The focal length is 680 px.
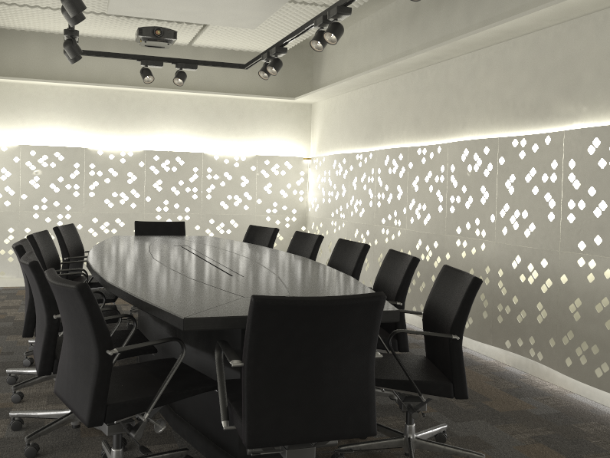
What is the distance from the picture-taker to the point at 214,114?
7348mm

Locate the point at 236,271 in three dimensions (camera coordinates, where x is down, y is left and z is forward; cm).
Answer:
(20, 32, 322)

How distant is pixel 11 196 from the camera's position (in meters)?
6.61

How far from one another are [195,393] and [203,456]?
0.53 meters

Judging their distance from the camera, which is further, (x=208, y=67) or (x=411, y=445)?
(x=208, y=67)

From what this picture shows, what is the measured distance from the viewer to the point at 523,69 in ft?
13.4

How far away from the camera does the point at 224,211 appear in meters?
7.29

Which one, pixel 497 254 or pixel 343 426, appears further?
pixel 497 254

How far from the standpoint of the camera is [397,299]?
10.4 feet

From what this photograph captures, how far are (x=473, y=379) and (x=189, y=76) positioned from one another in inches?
185

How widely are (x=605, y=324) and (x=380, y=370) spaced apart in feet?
5.07

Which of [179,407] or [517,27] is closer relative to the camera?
[179,407]

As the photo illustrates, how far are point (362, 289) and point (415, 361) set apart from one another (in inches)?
13.9

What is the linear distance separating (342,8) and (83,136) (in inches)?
161

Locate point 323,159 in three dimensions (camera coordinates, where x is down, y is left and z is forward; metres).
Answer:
(-0.75, -0.20, 7.33)

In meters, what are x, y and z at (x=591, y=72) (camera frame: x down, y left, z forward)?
(-0.82, -1.51, 3.55)

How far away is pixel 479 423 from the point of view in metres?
3.16

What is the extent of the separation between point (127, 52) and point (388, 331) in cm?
490

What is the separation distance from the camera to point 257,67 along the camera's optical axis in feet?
24.5

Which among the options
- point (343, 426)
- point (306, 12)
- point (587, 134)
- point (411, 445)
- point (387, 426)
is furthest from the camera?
point (306, 12)

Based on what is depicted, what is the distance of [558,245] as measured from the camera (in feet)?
12.1

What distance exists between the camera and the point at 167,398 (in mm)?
2236

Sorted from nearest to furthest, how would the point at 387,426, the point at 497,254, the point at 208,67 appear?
1. the point at 387,426
2. the point at 497,254
3. the point at 208,67
